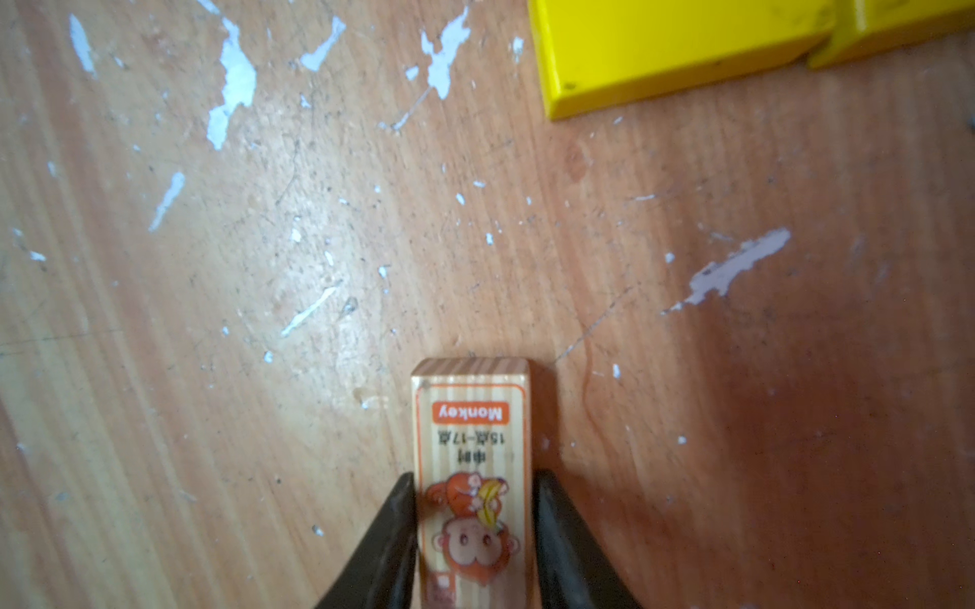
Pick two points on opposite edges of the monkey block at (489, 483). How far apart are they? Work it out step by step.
Actual size ≈ 2.8 cm
Edges: (417, 485), (531, 482)
Size in the image = sqrt((531 - 417)^2 + (485 - 482)^2) = 114 px
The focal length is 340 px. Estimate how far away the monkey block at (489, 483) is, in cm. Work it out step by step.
Depth = focal length * actual size / size in the image = 340 * 2.8 / 114 = 8.4 cm
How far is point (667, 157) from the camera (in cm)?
8.8
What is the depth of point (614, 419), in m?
0.096
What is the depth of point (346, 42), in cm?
9.3
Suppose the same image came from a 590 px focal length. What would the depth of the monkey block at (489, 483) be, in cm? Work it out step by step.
Depth = focal length * actual size / size in the image = 590 * 2.8 / 114 = 14.5 cm
